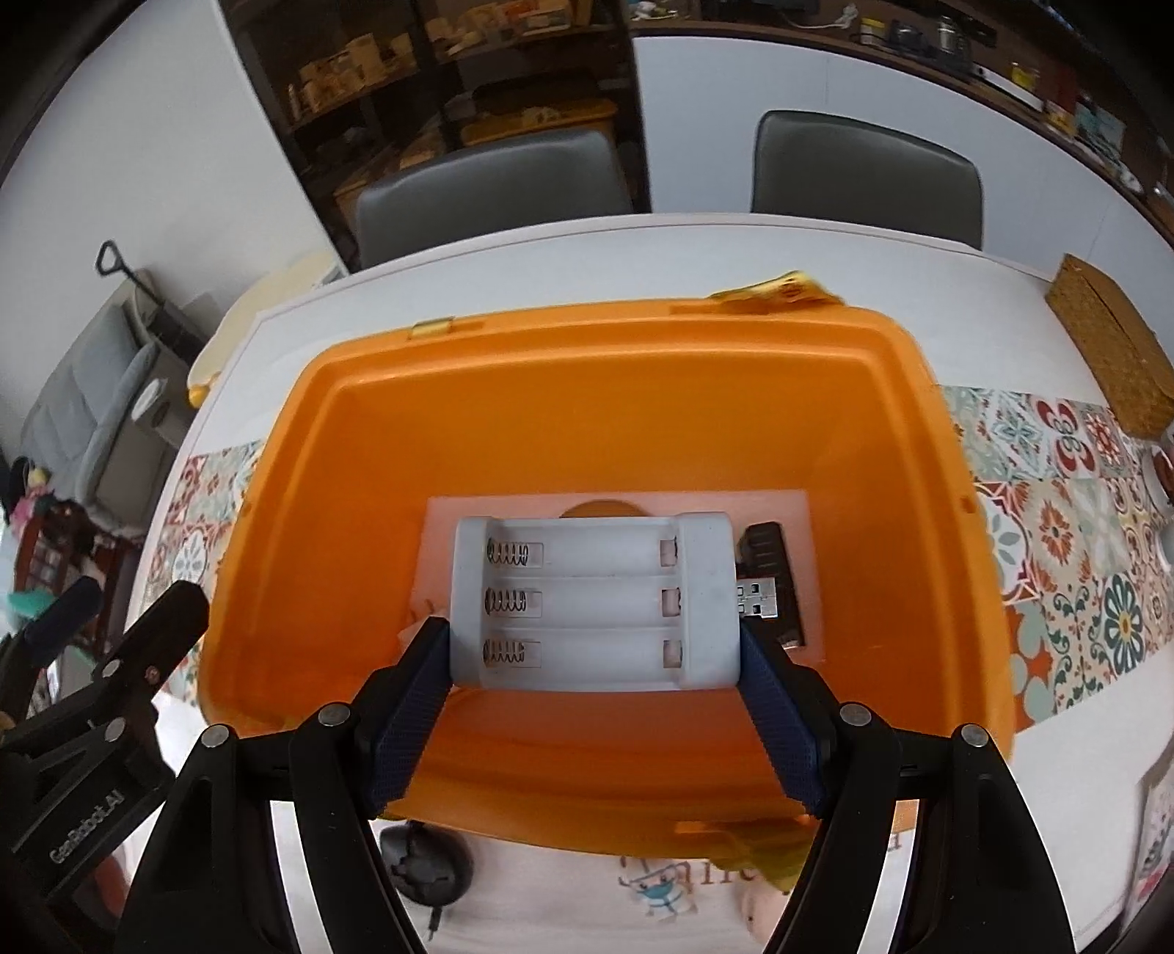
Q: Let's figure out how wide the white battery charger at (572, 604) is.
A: Close to 46 mm.
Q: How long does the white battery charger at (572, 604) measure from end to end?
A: Around 74 mm, longest side.
